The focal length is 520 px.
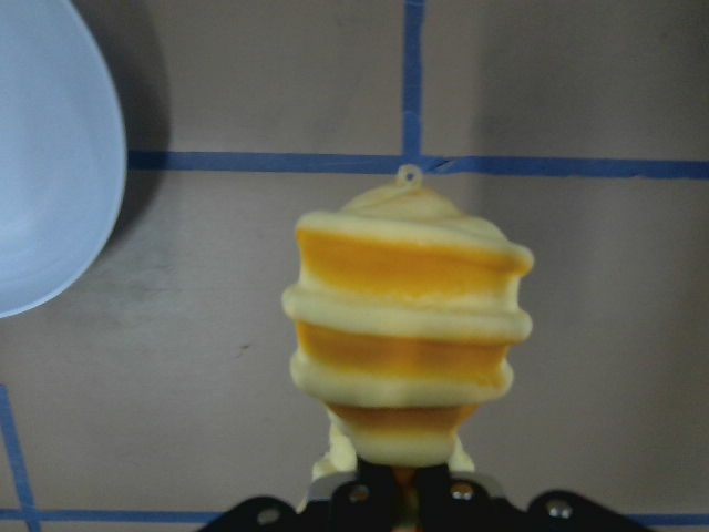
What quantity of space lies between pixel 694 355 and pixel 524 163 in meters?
0.163

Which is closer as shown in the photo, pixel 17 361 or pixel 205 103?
pixel 205 103

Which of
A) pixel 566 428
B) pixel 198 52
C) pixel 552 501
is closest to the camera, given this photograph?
pixel 552 501

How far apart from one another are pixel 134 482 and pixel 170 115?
237 mm

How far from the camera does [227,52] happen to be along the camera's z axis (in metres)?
0.253

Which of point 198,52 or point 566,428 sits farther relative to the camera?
point 566,428

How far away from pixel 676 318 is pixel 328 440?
0.222m

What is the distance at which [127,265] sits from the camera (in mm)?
288

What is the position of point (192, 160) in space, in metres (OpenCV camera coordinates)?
(-0.086, -0.055, 0.269)

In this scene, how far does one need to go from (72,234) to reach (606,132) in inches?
11.24

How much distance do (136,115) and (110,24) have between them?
0.043m

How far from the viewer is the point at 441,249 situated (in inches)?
4.49

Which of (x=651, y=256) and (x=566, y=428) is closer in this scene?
(x=651, y=256)

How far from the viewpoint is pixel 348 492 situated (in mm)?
113

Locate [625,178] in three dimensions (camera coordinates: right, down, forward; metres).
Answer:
(0.143, -0.046, 0.275)

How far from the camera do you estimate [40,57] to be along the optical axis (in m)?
0.250

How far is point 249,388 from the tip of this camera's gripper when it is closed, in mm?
174

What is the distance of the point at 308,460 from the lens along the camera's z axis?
1.092 ft

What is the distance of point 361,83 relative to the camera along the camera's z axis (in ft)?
0.847

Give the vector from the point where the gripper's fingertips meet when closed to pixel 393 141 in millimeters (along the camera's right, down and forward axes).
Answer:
(7, -122, 107)

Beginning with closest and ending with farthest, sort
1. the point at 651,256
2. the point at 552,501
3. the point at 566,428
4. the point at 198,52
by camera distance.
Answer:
the point at 552,501 < the point at 198,52 < the point at 651,256 < the point at 566,428

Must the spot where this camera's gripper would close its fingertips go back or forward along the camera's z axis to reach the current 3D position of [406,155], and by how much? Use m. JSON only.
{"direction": "forward", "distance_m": 0.110}

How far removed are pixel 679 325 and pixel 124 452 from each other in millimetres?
351

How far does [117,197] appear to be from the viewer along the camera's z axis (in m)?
0.246

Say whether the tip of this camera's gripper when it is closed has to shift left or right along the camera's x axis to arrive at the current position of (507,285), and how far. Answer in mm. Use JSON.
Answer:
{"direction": "right", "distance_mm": 24}

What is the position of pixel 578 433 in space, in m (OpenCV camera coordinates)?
(0.141, 0.107, 0.328)

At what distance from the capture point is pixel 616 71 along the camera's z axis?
257mm
